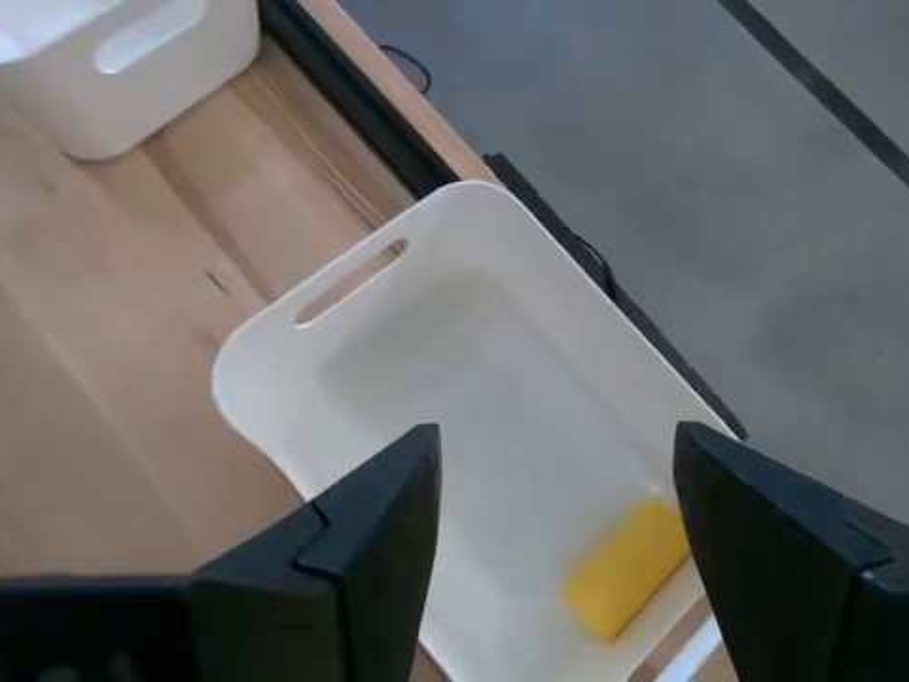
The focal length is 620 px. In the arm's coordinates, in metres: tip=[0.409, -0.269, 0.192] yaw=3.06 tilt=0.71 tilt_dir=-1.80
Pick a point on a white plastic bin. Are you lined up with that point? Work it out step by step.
White plastic bin: at (480, 341)
Where the gripper would land, going straight down: (475, 516)
Offset right in the image: about 0.000 m
Offset up in the image: about 0.085 m
Image right, in the arm's axes = (cos(yaw), sin(yaw)) = (cos(3.06), sin(3.06)) = (-0.997, 0.082)
Image up, in the arm's axes = (-sin(yaw), cos(yaw)) = (-0.082, -0.997)
Move = offset right * image right + offset up * image up = 0.000 * (-0.997, 0.082) + 0.085 * (-0.082, -0.997) = (-0.007, -0.085) m
Target = tip + move = (0.409, -0.269) + (-0.007, -0.085) = (0.402, -0.354) m
Length of the move = sqrt((-0.007)^2 + (-0.085)^2) = 0.085 m
Lined up (within 0.02 m)? 0.085 >= 0.02, so no
